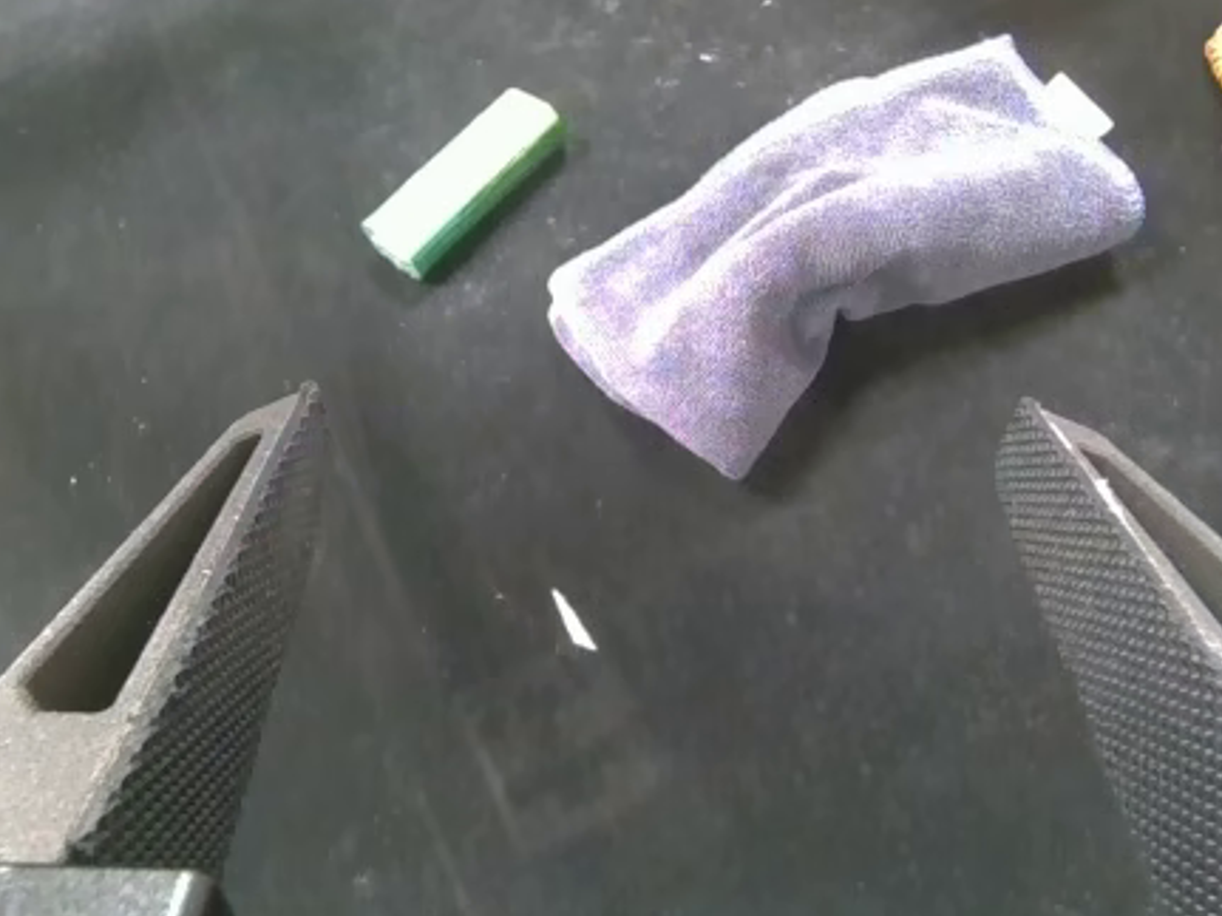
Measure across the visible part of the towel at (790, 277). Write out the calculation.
True size ≈ 16.3 cm
Endpoints: (607, 391), (1055, 113)
Size in the image = sqrt((1055 - 607)^2 + (391 - 113)^2) = 527 px
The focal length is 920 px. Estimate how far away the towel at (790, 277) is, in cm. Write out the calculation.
Depth = focal length * true size / size in the image = 920 * 16.3 / 527 = 28.5 cm
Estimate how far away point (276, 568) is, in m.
0.109
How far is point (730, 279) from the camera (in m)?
0.261
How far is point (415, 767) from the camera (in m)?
0.266
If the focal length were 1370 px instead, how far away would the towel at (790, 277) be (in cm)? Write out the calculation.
Depth = focal length * true size / size in the image = 1370 * 16.3 / 527 = 42.4 cm
